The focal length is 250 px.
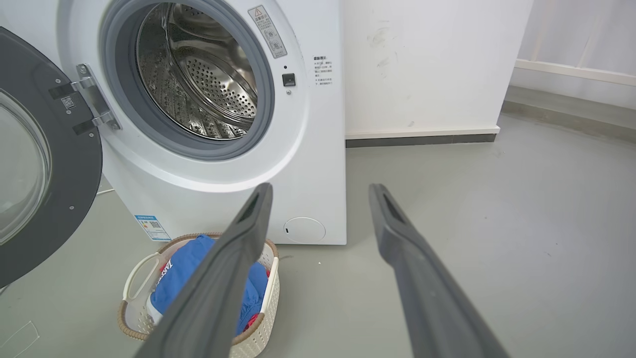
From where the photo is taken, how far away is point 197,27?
2.468 feet

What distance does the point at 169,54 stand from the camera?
0.792m

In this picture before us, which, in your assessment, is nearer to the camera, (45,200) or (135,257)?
(45,200)

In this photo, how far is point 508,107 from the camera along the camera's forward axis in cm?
137.4

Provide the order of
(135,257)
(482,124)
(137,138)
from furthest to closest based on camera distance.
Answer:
(482,124) > (135,257) > (137,138)

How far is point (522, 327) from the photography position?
51.9 cm

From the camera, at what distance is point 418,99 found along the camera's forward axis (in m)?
1.030

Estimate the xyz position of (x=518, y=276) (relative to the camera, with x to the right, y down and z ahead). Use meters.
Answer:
(0.525, 0.257, 0.613)

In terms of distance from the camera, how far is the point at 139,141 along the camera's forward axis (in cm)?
56.7

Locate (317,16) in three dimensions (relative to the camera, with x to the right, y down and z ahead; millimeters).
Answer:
(3, -246, 372)

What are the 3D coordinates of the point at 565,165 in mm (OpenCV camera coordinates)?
(1010, -47, 947)

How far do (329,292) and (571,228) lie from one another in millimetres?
760

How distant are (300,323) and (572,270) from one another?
0.717m

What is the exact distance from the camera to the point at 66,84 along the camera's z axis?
448mm

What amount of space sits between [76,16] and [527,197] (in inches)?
50.88

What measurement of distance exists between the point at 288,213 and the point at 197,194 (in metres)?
0.236

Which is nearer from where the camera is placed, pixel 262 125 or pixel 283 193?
pixel 262 125

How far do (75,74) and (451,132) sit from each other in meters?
1.262

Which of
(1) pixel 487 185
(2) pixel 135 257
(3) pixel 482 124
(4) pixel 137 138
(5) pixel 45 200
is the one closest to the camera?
(5) pixel 45 200

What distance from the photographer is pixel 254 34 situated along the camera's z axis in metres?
0.413

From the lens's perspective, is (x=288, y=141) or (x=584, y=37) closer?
(x=288, y=141)

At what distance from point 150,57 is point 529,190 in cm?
131.4

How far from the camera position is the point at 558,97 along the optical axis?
4.308 ft
